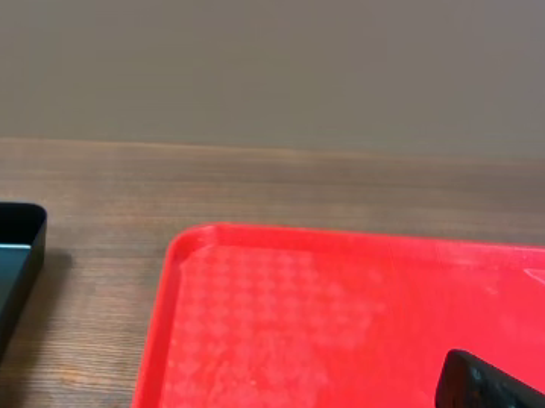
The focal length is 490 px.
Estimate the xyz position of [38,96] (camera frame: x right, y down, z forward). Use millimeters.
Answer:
(-283, -131, 561)

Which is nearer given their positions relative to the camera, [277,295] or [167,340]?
[167,340]

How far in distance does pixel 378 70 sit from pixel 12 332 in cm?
48.0

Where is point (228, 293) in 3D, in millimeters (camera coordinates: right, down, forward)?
(-34, 67, 369)

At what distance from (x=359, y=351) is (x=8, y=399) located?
22.2cm

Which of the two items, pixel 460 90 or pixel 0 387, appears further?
pixel 460 90

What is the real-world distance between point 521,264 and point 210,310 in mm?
271

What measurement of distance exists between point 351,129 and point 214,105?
17.1 cm

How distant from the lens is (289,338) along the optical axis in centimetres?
33.8

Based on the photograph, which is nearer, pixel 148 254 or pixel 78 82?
pixel 148 254

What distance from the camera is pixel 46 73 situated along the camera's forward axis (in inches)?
21.64

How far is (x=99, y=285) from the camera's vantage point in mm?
362

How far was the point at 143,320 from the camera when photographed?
33.7cm

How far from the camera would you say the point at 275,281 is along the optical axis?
390 mm

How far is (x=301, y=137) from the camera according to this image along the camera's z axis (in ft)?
2.06

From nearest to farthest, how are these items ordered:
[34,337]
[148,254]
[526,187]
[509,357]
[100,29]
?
1. [34,337]
2. [509,357]
3. [148,254]
4. [100,29]
5. [526,187]

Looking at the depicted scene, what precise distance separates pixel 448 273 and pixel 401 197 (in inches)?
5.28

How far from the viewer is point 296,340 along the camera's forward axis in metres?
0.34

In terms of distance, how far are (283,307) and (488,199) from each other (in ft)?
1.01

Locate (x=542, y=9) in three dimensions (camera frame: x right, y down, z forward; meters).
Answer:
(0.290, -0.213, 0.589)

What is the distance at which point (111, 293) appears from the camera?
35.6 cm

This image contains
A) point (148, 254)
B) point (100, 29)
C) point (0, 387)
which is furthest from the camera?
point (100, 29)

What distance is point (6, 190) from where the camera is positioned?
1.534 ft
